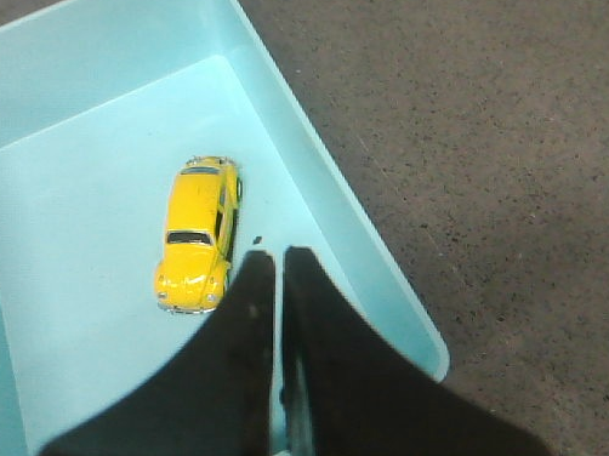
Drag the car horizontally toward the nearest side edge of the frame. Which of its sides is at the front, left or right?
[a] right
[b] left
[b] left
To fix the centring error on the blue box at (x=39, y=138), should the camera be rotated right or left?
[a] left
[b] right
[a] left
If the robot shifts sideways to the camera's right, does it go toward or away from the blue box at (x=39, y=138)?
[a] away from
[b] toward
[a] away from
